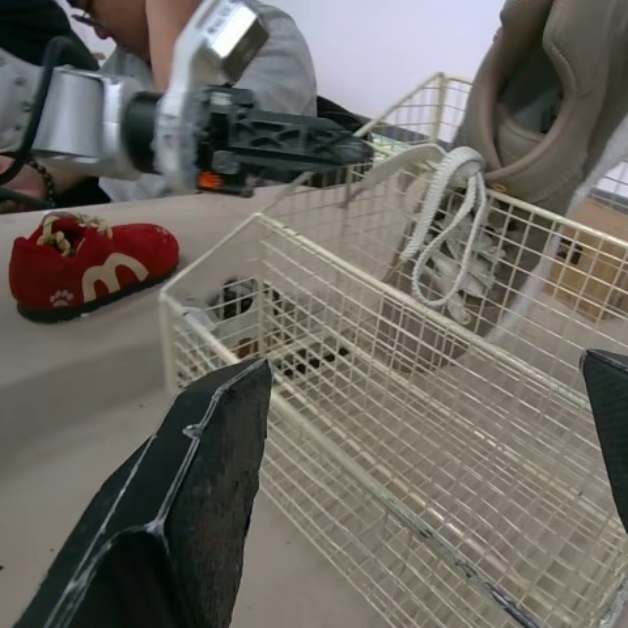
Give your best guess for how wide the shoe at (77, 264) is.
7.9 centimetres
